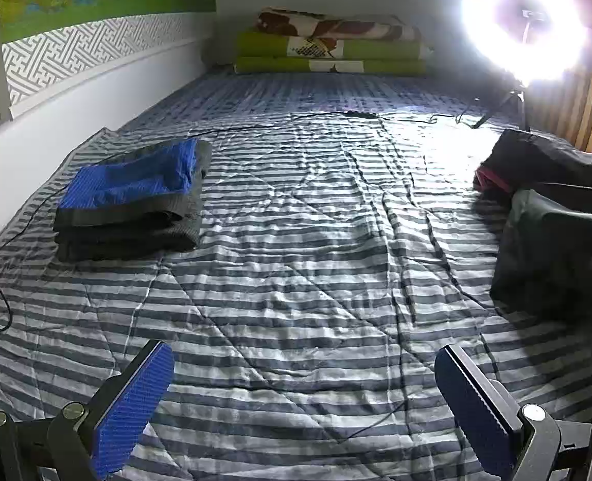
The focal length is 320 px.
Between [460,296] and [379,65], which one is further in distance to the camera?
[379,65]

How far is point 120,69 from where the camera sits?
2.518 ft

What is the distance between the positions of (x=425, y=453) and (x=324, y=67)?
1370 mm

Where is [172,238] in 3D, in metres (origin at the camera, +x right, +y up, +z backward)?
(-0.149, 0.003, -0.362)

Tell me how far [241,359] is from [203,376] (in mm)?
37

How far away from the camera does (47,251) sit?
1.270ft

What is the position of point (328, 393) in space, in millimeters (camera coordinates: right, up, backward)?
(25, -121, -231)

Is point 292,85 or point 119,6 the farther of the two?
point 292,85

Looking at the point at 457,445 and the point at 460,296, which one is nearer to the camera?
the point at 457,445

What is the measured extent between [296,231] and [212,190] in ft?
0.566

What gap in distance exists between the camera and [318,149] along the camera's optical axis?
564mm

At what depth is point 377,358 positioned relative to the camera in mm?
251

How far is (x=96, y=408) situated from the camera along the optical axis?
0.210 feet

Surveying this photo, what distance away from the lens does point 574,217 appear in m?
0.238

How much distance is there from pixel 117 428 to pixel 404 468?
203 millimetres

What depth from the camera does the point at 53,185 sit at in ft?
1.814

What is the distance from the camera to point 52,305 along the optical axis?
30.7cm
